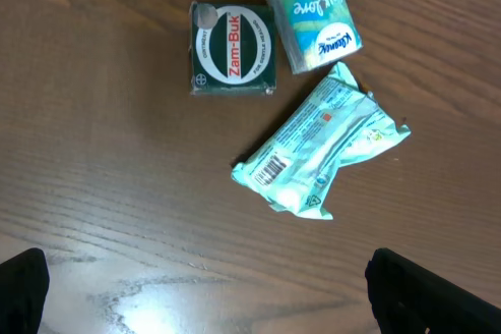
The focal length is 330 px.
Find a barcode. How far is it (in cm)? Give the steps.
Position in the image: (274, 167)
Edge pixels: (261, 183), (280, 159)
Apparent span = sqrt((280 - 261)^2 + (183 - 159)^2) = 31 px
Actual span: about 2.3 cm
Distance = focal length * actual span / apparent span = 330 * 2.3 / 31 = 24.5 cm
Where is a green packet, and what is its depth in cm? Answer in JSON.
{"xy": [339, 130], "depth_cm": 24.1}
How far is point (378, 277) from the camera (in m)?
0.09
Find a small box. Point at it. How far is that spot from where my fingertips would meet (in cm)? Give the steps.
Where the fingertips would meet: pixel (203, 268), depth: about 9.5 cm
Small box: pixel (234, 28), depth: about 23.8 cm
Forward = object depth - fingertip depth = 23.8 - 9.5 = 14.3 cm
Right of the fingertips: about 2.1 cm
Down from the fingertips: about -12.3 cm
Total distance = sqrt(forward^2 + right^2 + down^2) = sqrt(14.3^2 + 2.1^2 + (-12.3)^2) = 19.0 cm
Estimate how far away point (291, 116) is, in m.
0.25
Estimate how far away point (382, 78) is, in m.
0.28
